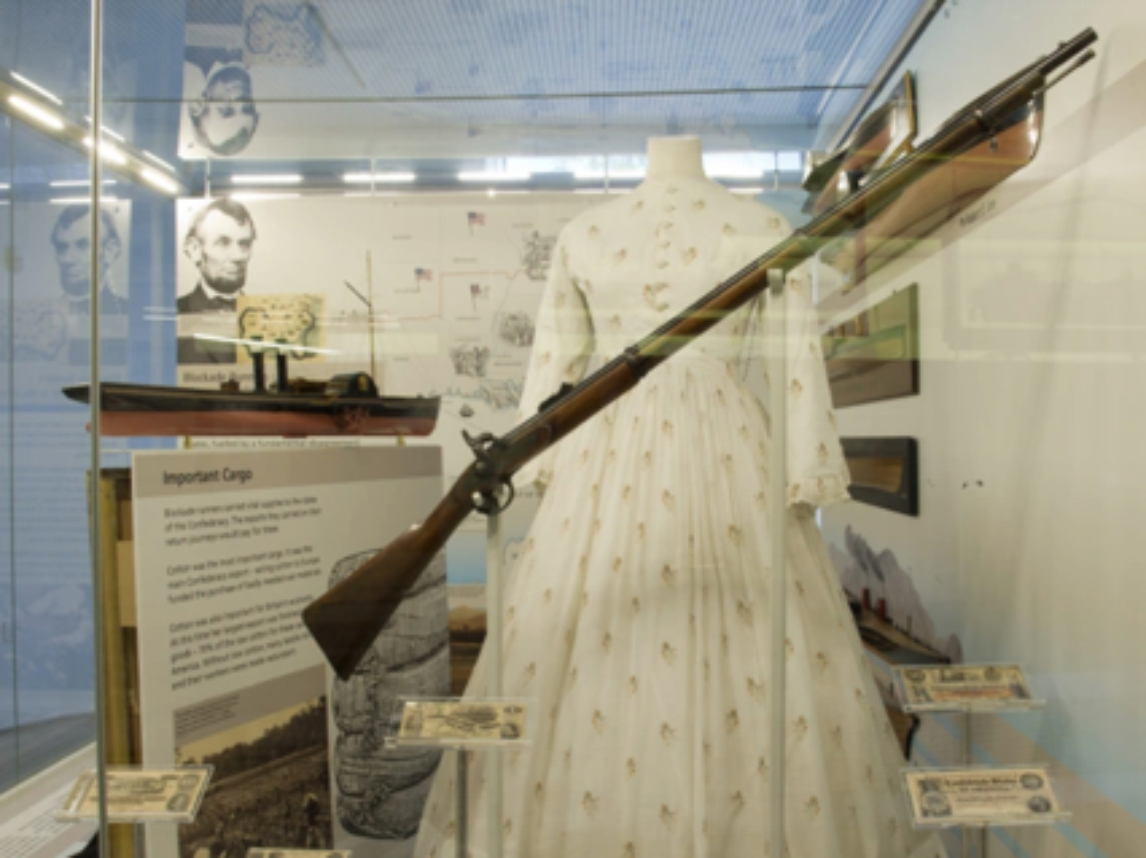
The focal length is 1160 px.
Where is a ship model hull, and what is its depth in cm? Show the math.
Pixel: (254, 412)
Opposite edges: (63, 391), (434, 418)
Size in pixels = sqrt((434 - 63)^2 + (418 - 391)^2) = 372 px
Actual size ≈ 59.2 cm
Distance from the camera = focal length * actual size / size in pixels = 1160 * 59.2 / 372 = 184.6 cm
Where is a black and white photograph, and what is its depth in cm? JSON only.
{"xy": [246, 819], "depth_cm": 192.7}
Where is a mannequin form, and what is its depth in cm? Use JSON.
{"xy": [690, 663], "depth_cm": 182.5}
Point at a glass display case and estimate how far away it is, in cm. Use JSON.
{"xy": [547, 536], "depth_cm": 192.4}
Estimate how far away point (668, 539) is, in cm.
186.7
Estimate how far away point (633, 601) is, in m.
1.861
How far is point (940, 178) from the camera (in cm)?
182.0
